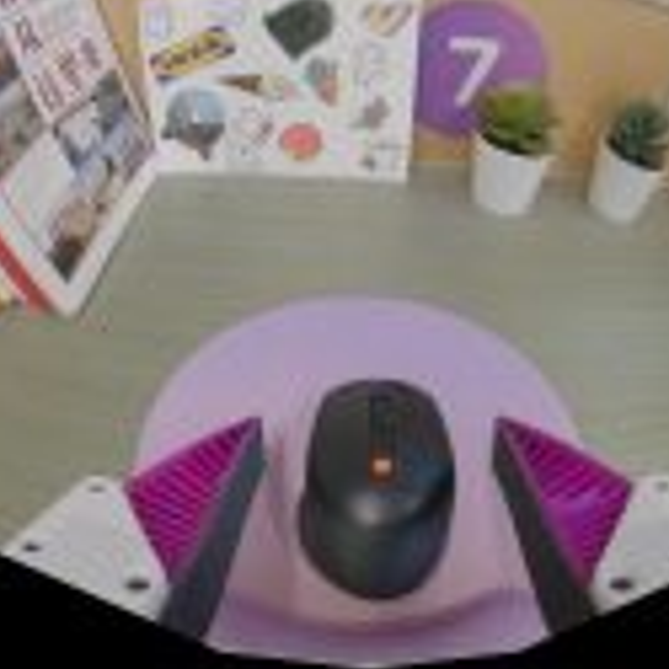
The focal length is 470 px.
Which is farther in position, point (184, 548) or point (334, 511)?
point (334, 511)

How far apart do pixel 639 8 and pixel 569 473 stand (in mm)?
330

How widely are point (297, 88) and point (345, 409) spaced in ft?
0.78

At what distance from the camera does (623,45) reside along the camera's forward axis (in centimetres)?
25.1

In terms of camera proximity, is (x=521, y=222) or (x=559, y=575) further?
(x=521, y=222)

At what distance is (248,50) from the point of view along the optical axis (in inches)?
11.37

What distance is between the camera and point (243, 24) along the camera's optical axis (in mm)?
273

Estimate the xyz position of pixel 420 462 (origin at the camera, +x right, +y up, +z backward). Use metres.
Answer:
(0.032, -0.051, -0.176)

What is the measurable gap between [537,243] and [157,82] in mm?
318

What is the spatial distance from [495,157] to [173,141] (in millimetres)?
255

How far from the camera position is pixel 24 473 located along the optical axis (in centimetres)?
22.2

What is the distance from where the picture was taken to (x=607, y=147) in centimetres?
29.6

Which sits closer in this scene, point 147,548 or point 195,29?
point 147,548

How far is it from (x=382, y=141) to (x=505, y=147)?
95 millimetres

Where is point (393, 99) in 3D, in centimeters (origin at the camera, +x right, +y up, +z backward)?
(4.2, 17.0, -30.8)

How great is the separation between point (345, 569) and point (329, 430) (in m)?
0.06

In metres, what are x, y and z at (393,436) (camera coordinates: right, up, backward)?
(0.023, -0.041, -0.184)

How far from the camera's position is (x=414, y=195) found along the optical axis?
0.35 m

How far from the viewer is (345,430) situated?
0.19 meters

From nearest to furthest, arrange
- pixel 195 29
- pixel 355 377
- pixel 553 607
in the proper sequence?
pixel 553 607, pixel 355 377, pixel 195 29

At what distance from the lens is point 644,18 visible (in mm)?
228

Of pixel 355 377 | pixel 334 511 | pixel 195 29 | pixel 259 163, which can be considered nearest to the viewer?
pixel 334 511

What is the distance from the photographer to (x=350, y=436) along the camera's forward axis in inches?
7.36
